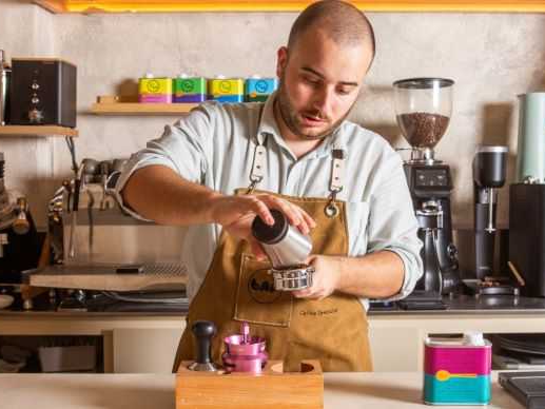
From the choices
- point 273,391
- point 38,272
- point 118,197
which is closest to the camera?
point 273,391

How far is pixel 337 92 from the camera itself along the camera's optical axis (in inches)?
68.9

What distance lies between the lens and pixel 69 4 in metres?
3.00

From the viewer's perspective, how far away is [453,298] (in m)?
2.68

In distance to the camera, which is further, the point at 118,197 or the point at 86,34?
the point at 86,34

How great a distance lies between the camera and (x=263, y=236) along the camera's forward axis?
134cm

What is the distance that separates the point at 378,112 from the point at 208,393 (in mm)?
2015

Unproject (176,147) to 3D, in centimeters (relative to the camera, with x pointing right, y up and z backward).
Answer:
(-22, 13, -183)

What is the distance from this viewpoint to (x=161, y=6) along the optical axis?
10.00 ft

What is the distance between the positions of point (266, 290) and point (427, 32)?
1.69m

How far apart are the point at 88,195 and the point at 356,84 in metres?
1.33

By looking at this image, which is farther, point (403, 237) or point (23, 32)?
point (23, 32)

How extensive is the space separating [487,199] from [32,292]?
1.61 meters

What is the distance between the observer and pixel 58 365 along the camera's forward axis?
2.78m

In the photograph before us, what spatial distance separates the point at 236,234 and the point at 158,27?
180cm

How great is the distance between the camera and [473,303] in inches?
102

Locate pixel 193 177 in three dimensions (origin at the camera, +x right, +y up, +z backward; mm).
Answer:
(-186, 63, -1891)

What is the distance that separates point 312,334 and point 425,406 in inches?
17.1

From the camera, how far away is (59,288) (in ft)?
8.83

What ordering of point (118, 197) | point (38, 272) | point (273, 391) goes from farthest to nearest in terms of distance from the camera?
point (38, 272) → point (118, 197) → point (273, 391)

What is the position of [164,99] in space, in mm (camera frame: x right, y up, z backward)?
(-399, 389, -2986)

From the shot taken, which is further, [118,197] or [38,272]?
[38,272]

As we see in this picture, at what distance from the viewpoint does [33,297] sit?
2.65 meters
